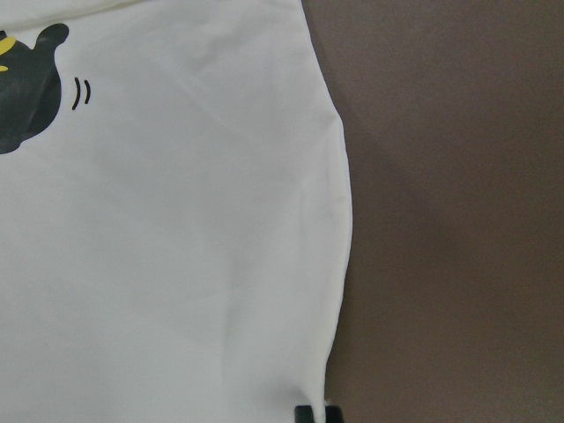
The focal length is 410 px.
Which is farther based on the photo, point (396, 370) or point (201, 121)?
point (201, 121)

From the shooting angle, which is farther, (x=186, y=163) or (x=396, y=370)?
(x=186, y=163)

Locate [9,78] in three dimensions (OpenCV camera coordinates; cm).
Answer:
(-19.2, -9.2, 28.5)

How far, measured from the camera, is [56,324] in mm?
267

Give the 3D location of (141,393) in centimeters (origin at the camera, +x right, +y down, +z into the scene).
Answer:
(-8.8, 11.4, 25.4)

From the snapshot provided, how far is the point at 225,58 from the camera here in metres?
0.259

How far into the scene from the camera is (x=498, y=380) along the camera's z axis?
225 mm

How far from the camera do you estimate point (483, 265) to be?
229 mm

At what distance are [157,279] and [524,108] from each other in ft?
0.788

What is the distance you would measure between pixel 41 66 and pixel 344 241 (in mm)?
238

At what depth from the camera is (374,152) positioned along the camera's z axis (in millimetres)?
243

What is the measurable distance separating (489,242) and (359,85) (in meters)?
0.119

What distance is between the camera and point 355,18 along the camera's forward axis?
0.249 m

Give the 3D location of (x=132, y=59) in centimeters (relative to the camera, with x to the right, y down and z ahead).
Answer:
(-9.9, -10.0, 26.9)

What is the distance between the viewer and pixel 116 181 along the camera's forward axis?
10.50 inches

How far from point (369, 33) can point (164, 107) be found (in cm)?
13.6

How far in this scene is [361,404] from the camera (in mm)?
237

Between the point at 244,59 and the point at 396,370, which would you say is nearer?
the point at 396,370

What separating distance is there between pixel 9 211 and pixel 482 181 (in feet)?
1.002

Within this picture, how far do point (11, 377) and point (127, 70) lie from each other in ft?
0.716

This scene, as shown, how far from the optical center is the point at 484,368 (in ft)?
0.744
